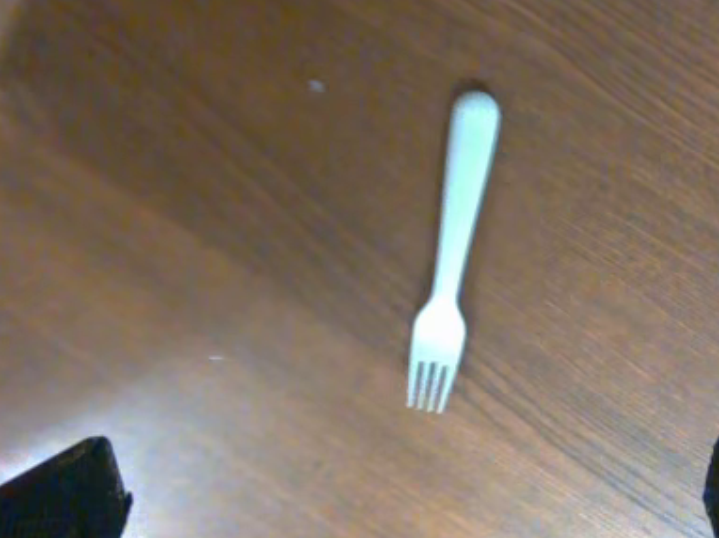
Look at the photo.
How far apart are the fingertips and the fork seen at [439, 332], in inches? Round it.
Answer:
9 in
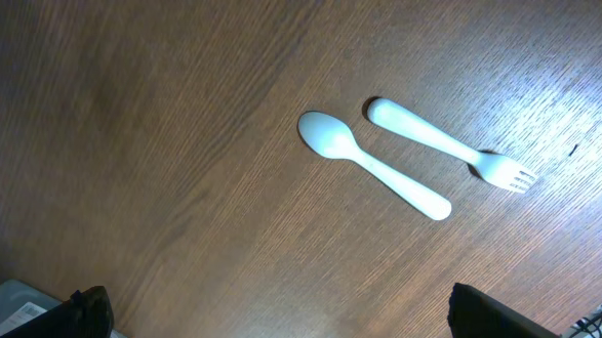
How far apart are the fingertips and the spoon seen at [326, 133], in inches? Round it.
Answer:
8 in
